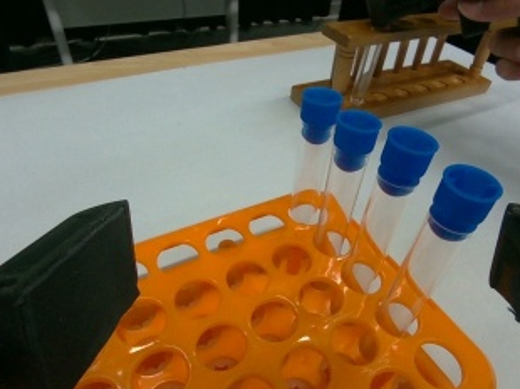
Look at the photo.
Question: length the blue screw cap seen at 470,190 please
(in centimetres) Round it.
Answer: 2 cm

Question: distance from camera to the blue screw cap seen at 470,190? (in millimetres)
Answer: 105 mm

